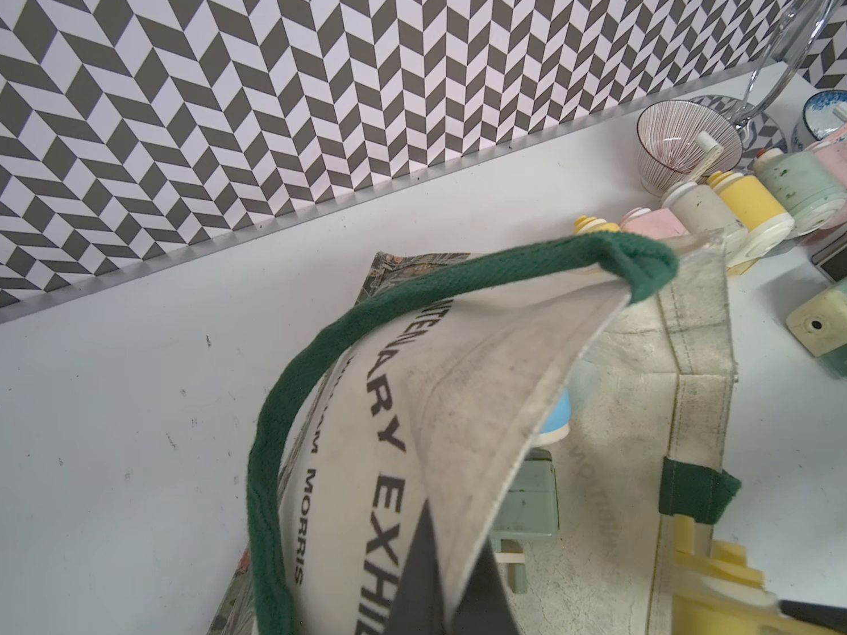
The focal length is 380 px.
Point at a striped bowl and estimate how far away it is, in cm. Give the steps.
Pixel: (672, 121)
Endpoints: (638, 156), (729, 122)
Size in the image = √((729 - 638)² + (156 - 122)²) = 97 px
True size ≈ 12.8 cm
Depth = focal length × true size / size in the image = 380 × 12.8 / 97 = 50.1 cm
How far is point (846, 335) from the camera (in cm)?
37.0
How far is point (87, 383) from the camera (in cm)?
38.7
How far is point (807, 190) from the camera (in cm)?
38.7
